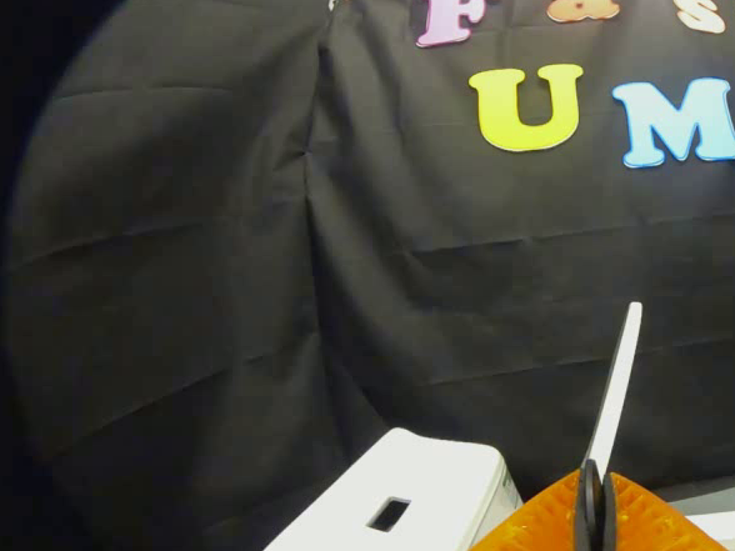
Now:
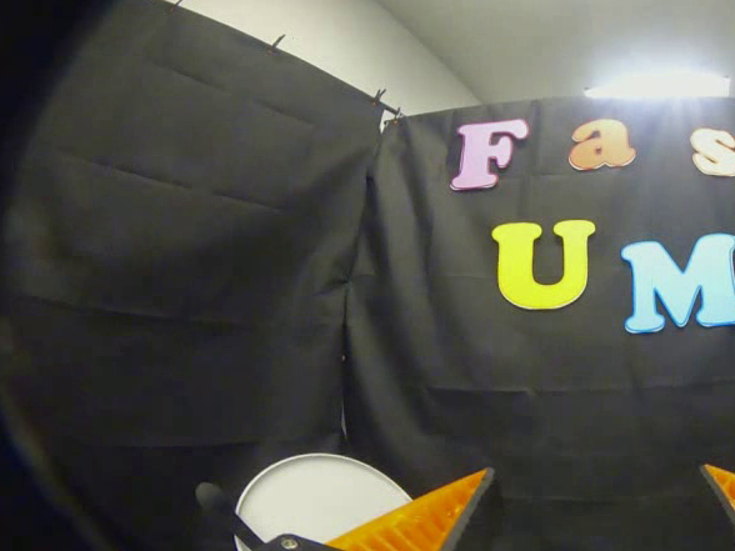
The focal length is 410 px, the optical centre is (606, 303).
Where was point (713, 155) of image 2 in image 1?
[696, 14]
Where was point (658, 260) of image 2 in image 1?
[651, 99]
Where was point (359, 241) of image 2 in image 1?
[315, 111]
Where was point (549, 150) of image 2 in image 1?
[525, 6]
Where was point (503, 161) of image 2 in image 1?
[475, 17]
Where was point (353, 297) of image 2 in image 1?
[313, 168]
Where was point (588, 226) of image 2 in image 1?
[575, 69]
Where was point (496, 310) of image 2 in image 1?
[481, 156]
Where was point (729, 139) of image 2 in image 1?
[710, 3]
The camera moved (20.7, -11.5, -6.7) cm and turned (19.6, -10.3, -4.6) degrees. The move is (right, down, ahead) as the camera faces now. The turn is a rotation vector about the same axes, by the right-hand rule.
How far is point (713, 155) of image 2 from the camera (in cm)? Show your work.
Match in image 1: (696, 14)
Lens distortion: too large to triangulate
Depth by eye ≈ 133.8 cm
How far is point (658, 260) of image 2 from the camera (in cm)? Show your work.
Match in image 1: (651, 99)
Lens distortion: too large to triangulate
Depth by eye ≈ 123.2 cm
